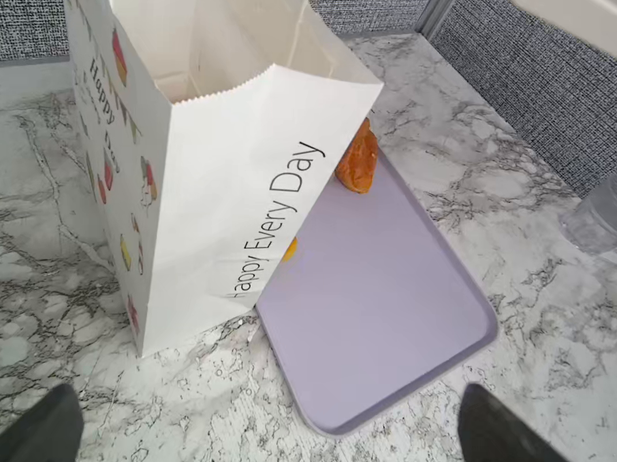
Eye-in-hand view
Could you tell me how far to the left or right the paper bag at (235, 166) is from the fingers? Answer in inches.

0.5 inches to the left

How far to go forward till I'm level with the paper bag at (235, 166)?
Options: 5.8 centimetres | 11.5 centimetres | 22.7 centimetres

11.5 centimetres

